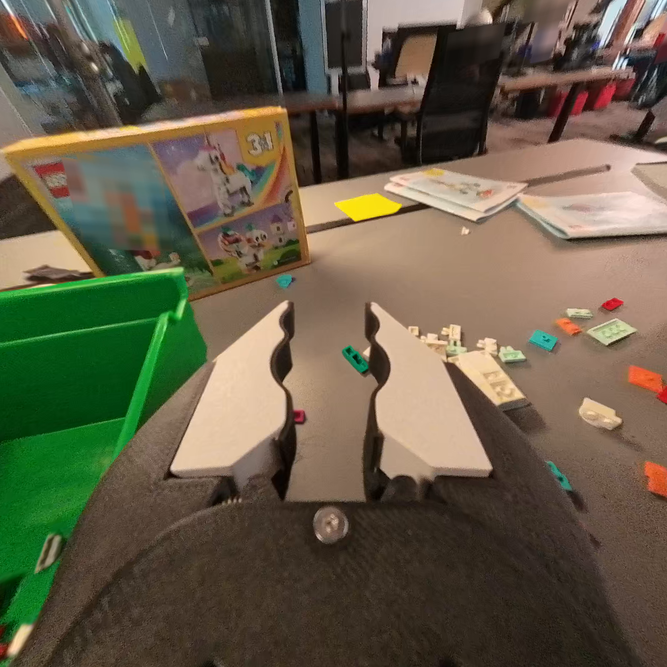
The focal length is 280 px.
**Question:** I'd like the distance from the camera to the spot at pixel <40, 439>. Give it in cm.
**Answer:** 18.7 centimeters.

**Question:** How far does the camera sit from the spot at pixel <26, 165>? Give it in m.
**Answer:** 0.182 meters.

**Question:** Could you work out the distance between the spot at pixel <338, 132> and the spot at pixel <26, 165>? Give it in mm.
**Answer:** 2323 millimeters.

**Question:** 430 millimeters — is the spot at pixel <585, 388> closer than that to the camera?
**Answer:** Yes.

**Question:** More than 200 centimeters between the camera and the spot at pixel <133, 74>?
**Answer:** Yes.

